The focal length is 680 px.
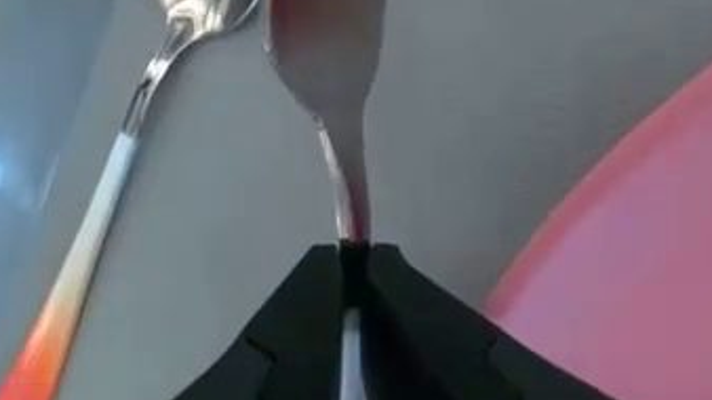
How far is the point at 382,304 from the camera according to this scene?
0.289 feet

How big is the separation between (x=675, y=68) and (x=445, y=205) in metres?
0.044

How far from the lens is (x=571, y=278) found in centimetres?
10.7

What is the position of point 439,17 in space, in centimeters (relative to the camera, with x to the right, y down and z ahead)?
(1.5, -3.3, 12.4)

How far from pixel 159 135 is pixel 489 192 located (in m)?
0.073

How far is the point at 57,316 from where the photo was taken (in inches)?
6.35

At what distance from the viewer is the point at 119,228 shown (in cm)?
15.5

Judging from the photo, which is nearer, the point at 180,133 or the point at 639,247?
the point at 639,247

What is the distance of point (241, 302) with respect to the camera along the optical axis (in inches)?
5.71

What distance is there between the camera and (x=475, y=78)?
0.123m

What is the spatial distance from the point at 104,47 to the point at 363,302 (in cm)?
9.4

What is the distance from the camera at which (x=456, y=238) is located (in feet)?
0.418

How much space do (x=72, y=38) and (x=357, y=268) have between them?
93 millimetres

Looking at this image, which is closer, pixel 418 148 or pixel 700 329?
pixel 700 329

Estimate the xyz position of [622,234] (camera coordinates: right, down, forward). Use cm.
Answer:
(3.9, 0.5, 10.4)

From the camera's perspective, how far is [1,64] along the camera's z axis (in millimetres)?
145

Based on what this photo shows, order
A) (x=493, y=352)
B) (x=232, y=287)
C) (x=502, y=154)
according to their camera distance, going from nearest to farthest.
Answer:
(x=493, y=352) < (x=502, y=154) < (x=232, y=287)

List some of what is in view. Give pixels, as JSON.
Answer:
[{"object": "fork", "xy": [333, 11]}]
